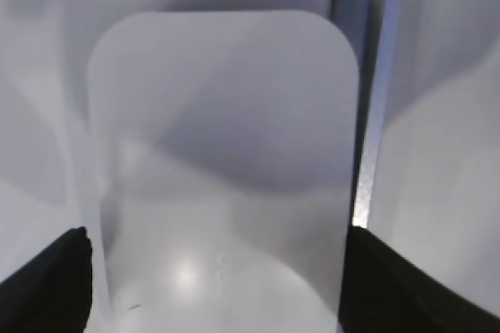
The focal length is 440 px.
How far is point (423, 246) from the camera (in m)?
0.163
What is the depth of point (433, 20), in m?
0.131
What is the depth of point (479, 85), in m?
0.139
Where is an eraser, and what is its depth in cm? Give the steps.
Pixel: (223, 187)
Edges: (103, 201), (349, 201)
Apparent size = 349 - 103 = 246 px
Physical size ≈ 6.0 cm
Distance = focal length × physical size / apparent size = 440 × 6.0 / 246 = 10.7 cm
